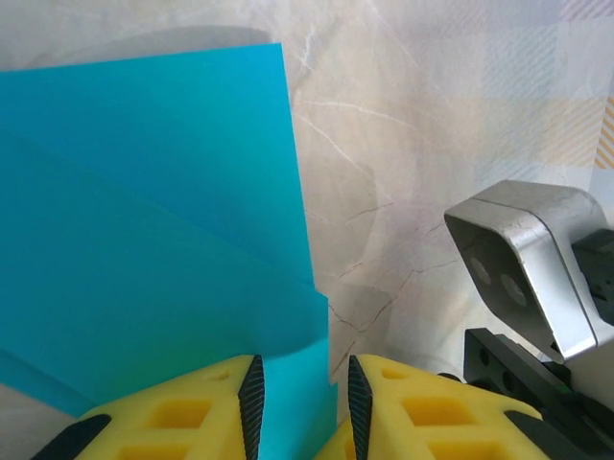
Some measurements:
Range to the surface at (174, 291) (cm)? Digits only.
7.3
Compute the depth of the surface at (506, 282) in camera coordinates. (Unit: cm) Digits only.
10.4
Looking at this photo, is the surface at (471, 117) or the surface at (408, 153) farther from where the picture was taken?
surface at (471, 117)
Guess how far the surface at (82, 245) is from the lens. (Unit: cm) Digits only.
6.0
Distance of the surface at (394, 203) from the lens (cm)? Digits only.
12.8
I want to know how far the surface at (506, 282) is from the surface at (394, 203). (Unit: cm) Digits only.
4.2
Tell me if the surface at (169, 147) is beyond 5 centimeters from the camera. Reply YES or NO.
YES
